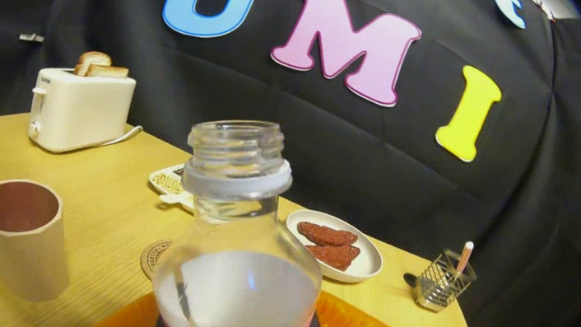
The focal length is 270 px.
I want the one farther from the camera, the cup seen at <20, 238> or pixel <278, 2>. pixel <278, 2>
From the camera's point of view, is the bottle seen at <235, 263> more than 0.049 m away? Yes or no? Yes.
Which sits further from the lens, pixel <17, 161> or pixel <285, 315>? pixel <17, 161>
depth of pixel <355, 2>
Use m. Leave out the unit. 0.585
Check if pixel <60, 234> is closer to camera than pixel <214, 207>. Yes or no? No.
What's the camera depth reading for pixel <423, 156>, in m? Leave out the unit. 0.660
Measure the bottle seen at <235, 263> to pixel <285, 315>, straight line. Use m. Leave out the unit. 0.028
How far is pixel <214, 207> located from the cup seen at <20, 238>, in m? Leave out the unit. 0.150
